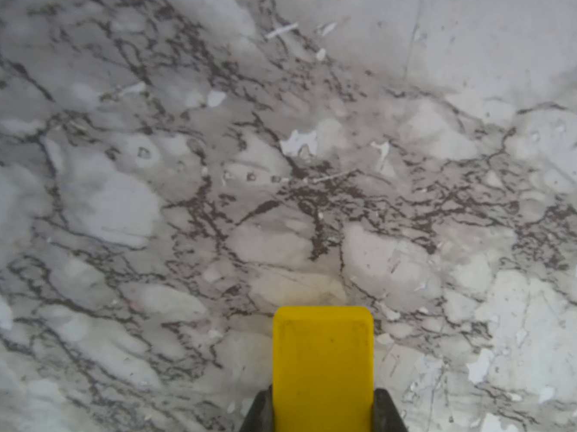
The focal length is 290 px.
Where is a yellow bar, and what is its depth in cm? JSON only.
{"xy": [323, 337], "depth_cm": 8.5}
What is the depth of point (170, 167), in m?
0.094
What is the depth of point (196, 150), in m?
0.094
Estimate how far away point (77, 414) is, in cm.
9.4
